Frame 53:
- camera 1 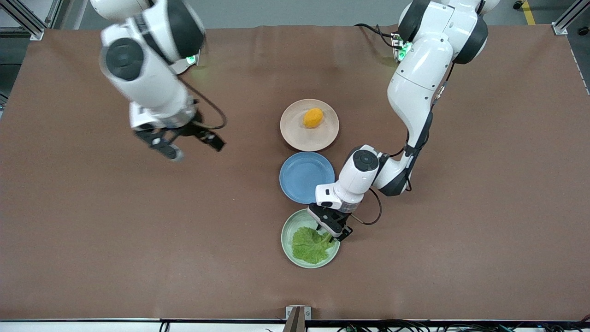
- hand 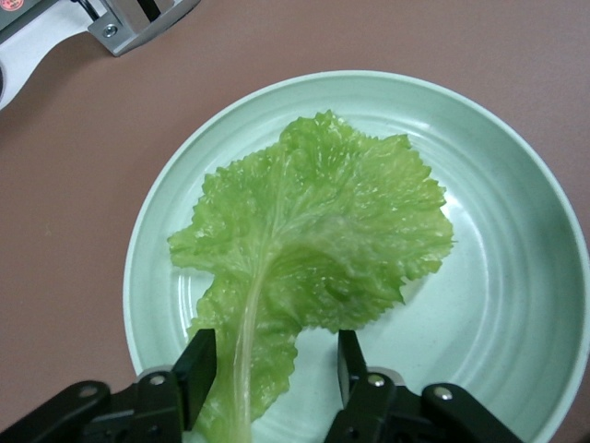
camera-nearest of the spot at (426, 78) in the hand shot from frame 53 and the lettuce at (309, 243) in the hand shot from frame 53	lettuce at (309, 243) in the hand shot from frame 53
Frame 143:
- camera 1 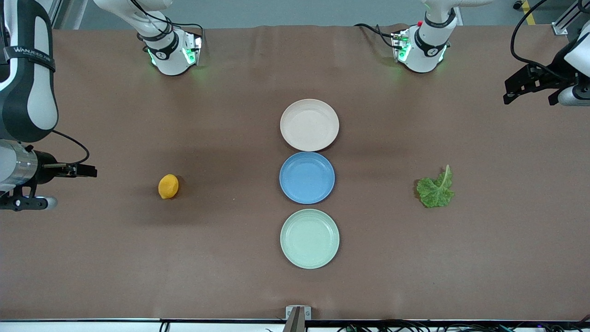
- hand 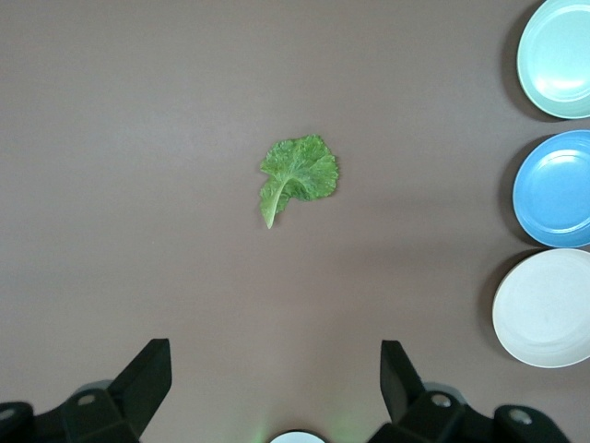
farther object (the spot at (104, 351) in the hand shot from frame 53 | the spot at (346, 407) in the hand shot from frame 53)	spot at (104, 351) in the hand shot from frame 53
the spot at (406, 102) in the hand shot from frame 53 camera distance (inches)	7.3
